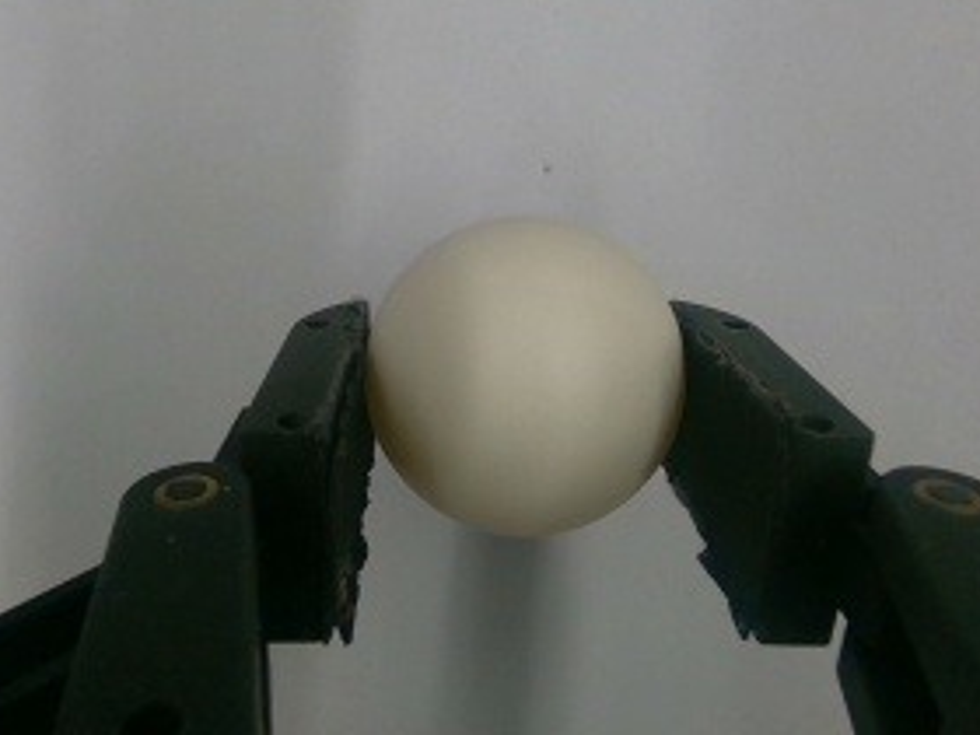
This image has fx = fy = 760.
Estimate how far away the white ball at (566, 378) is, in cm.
8.1
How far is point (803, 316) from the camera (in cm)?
14.4
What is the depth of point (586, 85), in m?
0.15
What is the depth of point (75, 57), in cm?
16.0
